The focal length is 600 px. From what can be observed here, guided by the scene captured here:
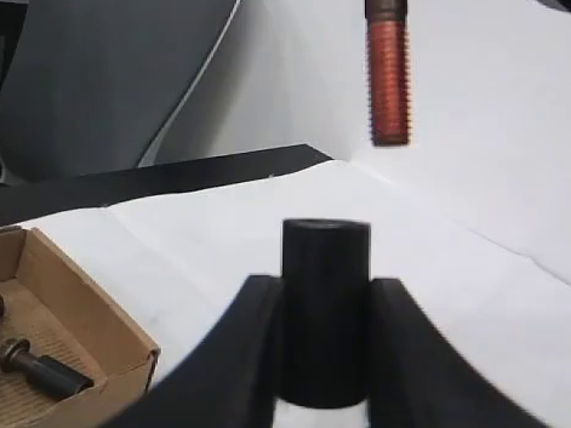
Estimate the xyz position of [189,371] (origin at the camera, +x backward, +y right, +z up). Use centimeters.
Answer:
(-8.4, -1.3, -2.1)

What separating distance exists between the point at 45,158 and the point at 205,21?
398 millimetres

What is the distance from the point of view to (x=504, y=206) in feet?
2.25

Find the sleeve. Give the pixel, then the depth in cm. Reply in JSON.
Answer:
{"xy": [325, 315], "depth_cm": 11.0}

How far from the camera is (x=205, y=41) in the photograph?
0.82 m

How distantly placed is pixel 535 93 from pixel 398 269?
24.7 centimetres

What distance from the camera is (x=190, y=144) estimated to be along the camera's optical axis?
3.383ft

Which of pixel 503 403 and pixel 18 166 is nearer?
pixel 503 403

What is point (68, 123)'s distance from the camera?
985 mm

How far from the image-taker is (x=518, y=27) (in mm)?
621

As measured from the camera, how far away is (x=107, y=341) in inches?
15.00

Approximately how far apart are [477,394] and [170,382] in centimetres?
4.0

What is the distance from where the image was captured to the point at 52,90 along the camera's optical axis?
101.1cm

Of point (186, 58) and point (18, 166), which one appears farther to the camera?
point (18, 166)

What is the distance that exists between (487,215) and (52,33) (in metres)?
0.77

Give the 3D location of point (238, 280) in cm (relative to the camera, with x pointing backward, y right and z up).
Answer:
(-50.4, -3.9, -5.5)

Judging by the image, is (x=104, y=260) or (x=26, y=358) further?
(x=104, y=260)

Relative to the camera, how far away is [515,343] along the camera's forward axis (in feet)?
1.70

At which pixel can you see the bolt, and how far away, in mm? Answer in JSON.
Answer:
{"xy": [387, 43], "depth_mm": 122}
